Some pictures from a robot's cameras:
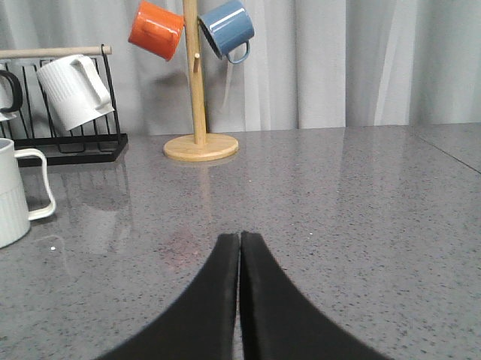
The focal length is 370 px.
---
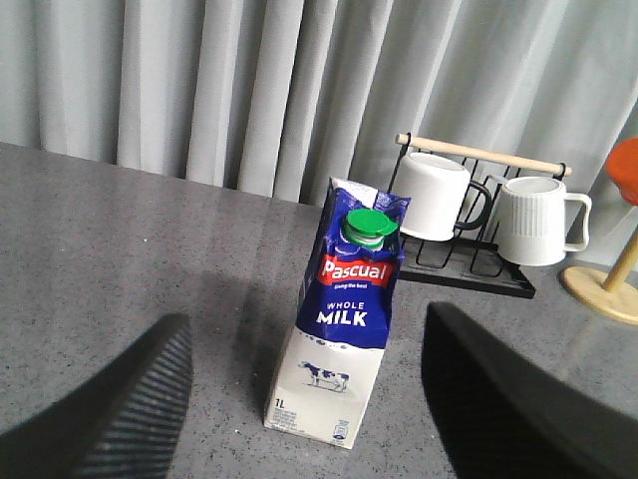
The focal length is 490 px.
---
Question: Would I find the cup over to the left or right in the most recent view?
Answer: right

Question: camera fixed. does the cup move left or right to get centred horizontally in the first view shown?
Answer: right

